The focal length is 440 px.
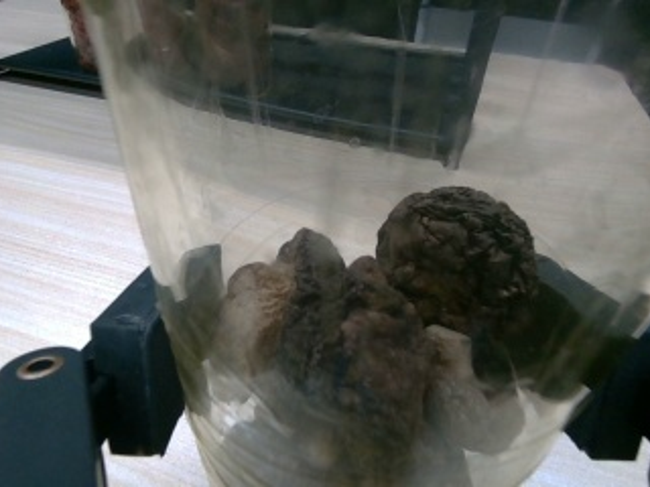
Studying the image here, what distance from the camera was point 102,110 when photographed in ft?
1.07

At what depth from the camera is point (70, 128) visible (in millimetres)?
301

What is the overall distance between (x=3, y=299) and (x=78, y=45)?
244 millimetres

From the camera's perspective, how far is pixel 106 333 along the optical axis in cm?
6.8

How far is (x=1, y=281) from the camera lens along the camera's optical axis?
0.19m

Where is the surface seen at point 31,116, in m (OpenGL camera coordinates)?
(-0.213, 0.092, -0.313)

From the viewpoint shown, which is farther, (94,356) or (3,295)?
(3,295)

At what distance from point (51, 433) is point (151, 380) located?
0.060 ft

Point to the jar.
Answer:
[395, 305]

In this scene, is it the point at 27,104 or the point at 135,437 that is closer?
the point at 135,437

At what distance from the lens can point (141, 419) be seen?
69 millimetres

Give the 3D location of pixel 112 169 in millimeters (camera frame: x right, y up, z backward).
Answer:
(-127, 45, -261)

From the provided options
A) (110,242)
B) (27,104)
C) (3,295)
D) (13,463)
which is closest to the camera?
(13,463)

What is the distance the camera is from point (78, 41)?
333 mm

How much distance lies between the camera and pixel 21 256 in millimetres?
199

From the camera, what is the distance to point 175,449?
5.30 inches

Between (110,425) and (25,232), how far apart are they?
18.5 centimetres

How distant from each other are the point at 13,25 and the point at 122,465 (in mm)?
572
